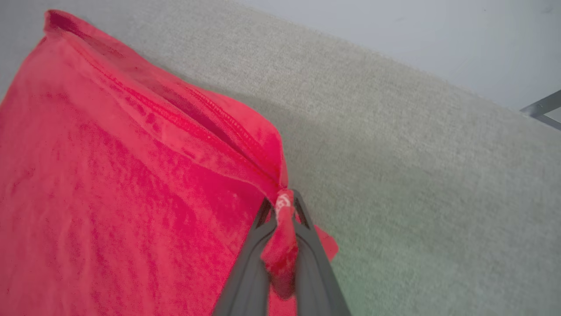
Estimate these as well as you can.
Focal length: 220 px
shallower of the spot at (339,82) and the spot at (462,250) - the spot at (462,250)
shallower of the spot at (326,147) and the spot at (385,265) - the spot at (385,265)
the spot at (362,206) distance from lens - 133 mm
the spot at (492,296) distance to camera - 111 mm
